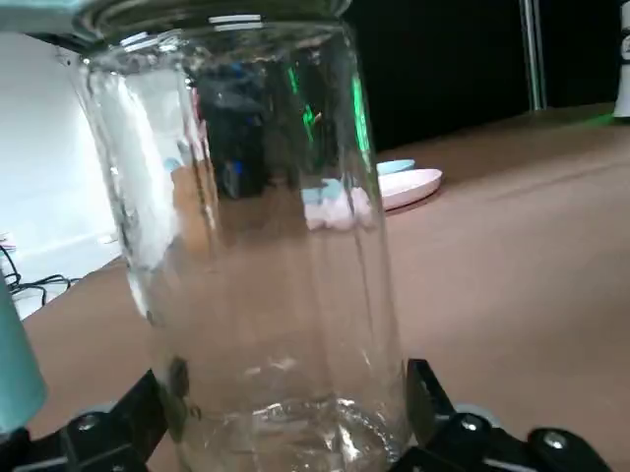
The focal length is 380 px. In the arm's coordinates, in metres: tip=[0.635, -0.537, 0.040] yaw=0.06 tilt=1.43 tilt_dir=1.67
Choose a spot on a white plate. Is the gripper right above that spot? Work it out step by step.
White plate: pixel (414, 189)
Spot straight below the gripper: (321, 438)
Gap right in the picture ≈ 0.131 m
Gap up in the picture ≈ 0.372 m
Picture right, in the arm's axes = (cos(yaw), sin(yaw)) = (cos(0.06), sin(0.06)) = (0.998, 0.060)
Picture up, in the arm's axes = (-sin(yaw), cos(yaw)) = (-0.060, 0.998)
Move = gap right × picture right + gap up × picture up = 0.131 × (0.998, 0.060) + 0.372 × (-0.060, 0.998) = (0.108, 0.379) m
Target = tip + move = (0.635, -0.537) + (0.108, 0.379) = (0.743, -0.158) m
Length of the move = √(0.108² + 0.379²) = 0.394 m
Lined up (within 0.02 m)? 0.394 ≥ 0.02, so no
